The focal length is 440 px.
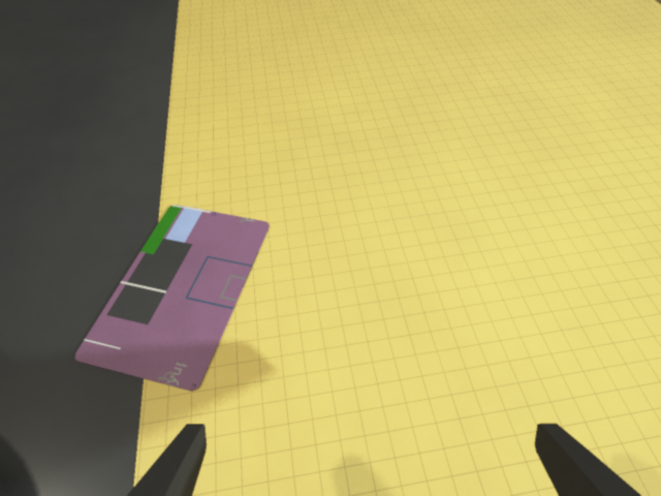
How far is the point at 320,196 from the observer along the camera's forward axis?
0.739 feet

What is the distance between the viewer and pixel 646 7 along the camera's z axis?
33.9 cm

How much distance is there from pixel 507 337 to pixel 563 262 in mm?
49

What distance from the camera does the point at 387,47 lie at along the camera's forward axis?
31.2cm

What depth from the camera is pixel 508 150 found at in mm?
244

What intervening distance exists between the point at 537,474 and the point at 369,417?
5.8 cm

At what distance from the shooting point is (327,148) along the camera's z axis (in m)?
0.248

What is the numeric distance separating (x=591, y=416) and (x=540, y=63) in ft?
0.774

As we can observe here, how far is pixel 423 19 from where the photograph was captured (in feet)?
1.100

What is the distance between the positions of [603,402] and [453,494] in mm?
67

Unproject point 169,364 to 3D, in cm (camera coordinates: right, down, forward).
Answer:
(-6.3, 4.6, 17.2)

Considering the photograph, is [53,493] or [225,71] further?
[225,71]

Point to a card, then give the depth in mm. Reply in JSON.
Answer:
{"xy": [176, 298], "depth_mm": 190}

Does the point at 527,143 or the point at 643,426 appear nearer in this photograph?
the point at 643,426

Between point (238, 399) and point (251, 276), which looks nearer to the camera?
point (238, 399)

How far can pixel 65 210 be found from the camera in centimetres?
22.4

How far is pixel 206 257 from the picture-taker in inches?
7.97

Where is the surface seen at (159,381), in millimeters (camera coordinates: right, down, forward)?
(-65, 51, 168)
